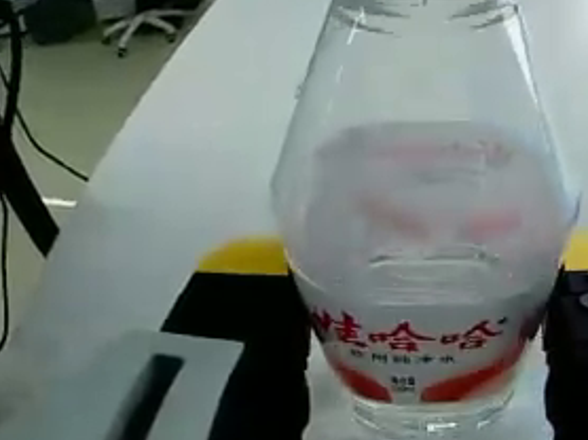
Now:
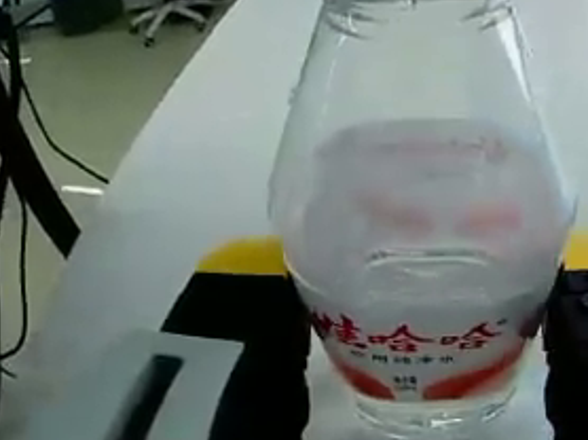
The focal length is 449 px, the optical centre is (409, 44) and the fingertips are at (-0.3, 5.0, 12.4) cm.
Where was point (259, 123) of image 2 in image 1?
[238, 128]
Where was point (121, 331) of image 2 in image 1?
[118, 330]
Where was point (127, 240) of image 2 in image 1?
[117, 238]
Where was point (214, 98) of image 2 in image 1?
[194, 97]
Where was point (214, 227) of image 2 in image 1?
[204, 227]
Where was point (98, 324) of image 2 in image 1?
[85, 325]
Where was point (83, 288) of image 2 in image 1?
[68, 287]
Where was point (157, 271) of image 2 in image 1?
[148, 271]
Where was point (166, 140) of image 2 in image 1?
[150, 141]
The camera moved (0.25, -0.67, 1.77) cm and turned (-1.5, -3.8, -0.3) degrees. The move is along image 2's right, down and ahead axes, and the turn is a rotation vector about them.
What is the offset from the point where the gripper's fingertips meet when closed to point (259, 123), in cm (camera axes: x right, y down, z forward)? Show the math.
Same point in image 1: (238, 128)
Lens distortion: too large to triangulate
Estimated depth ≈ 30.5 cm
Right of the camera ≈ -10.8 cm
Down from the camera ≈ 5.7 cm
From the fingertips = (right, down, depth) - fingertips = (-10.8, 5.7, 30.5) - (-0.3, 5.0, 12.4) = (-10.5, 0.7, 18.1) cm
Would the fingertips close on that exact spot? no
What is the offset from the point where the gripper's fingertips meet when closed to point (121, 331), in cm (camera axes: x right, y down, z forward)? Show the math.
Same point in image 1: (118, 330)
Lens distortion: too large to triangulate
Estimated depth ≈ 14.3 cm
Right of the camera ≈ -13.3 cm
Down from the camera ≈ 13.3 cm
From the fingertips = (right, down, depth) - fingertips = (-13.3, 13.3, 14.3) - (-0.3, 5.0, 12.4) = (-13.0, 8.3, 1.9) cm
Would the fingertips close on that exact spot? no
